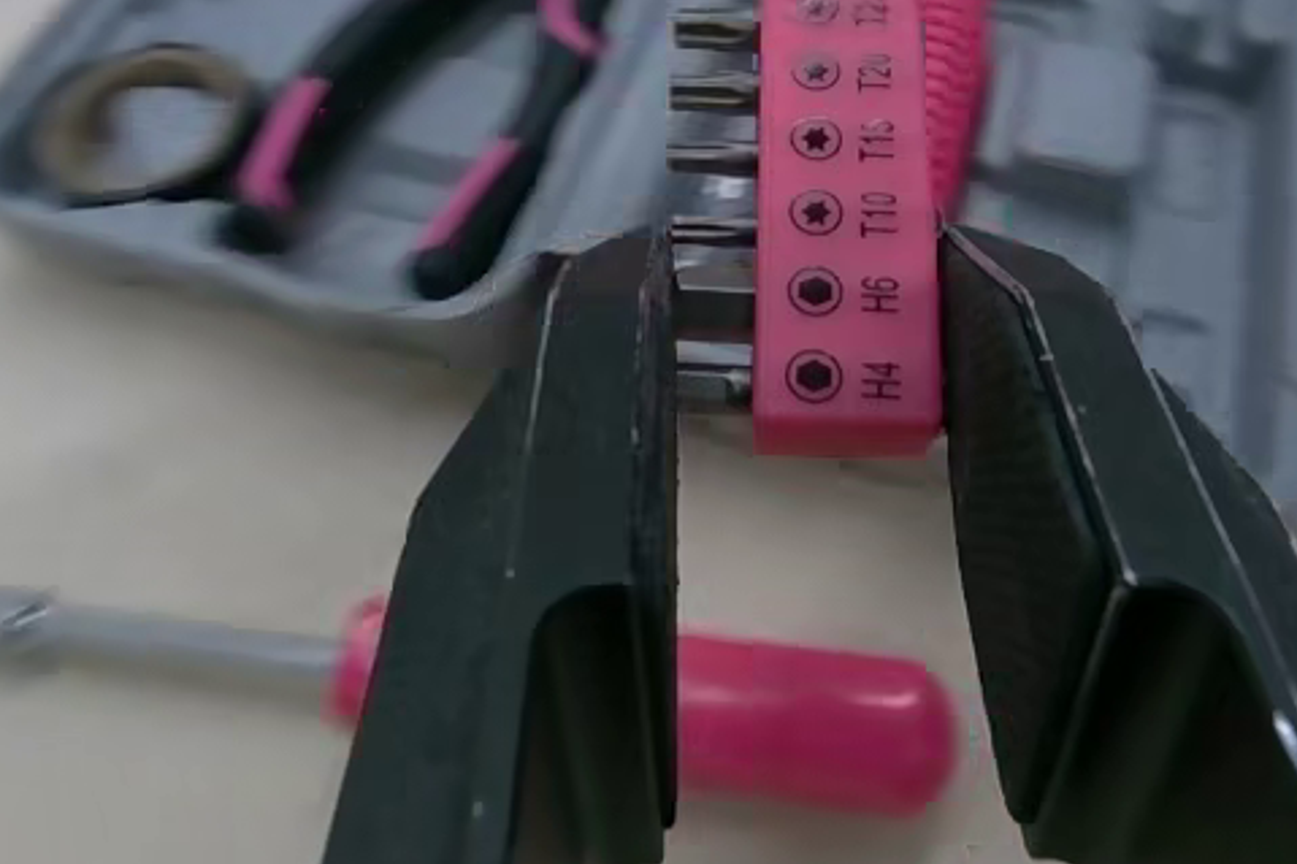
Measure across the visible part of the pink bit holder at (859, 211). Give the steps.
Physical size ≈ 1.6 cm
Endpoints: (758, 209), (942, 214)
Apparent size = √((942 − 758)² + (214 − 209)²) = 184 px
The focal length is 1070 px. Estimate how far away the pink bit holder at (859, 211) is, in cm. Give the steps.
Depth = focal length × physical size / apparent size = 1070 × 1.6 / 184 = 9.3 cm
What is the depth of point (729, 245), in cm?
9.6
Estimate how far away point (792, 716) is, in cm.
13.7
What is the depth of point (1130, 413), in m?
0.066
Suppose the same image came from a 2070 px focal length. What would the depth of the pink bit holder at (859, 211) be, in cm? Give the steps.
Depth = focal length × physical size / apparent size = 2070 × 1.6 / 184 = 18.0 cm
